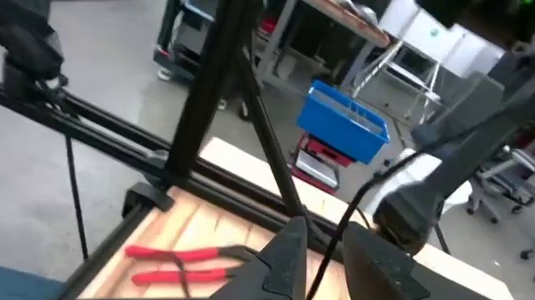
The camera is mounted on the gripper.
sideways and up-down end effector shift to the pliers: Left: 9.1cm, then down: 19.5cm
the pliers forward distance from tips along the approach axis: 28.2cm
